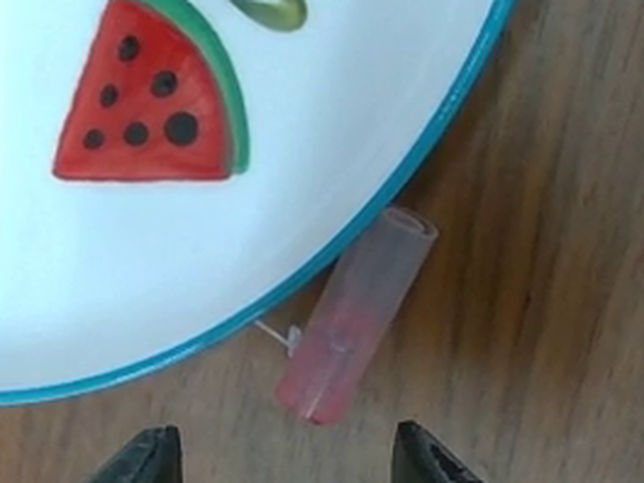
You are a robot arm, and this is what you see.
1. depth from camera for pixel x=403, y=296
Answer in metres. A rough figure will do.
That's 0.16 m.
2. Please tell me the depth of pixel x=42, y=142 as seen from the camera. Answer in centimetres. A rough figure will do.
16 cm or so.
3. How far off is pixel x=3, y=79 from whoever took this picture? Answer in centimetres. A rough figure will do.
Approximately 16 cm.
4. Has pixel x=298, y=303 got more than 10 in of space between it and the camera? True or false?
False
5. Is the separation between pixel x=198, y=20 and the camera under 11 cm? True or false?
False
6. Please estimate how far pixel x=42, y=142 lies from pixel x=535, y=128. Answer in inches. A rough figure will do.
~3 in
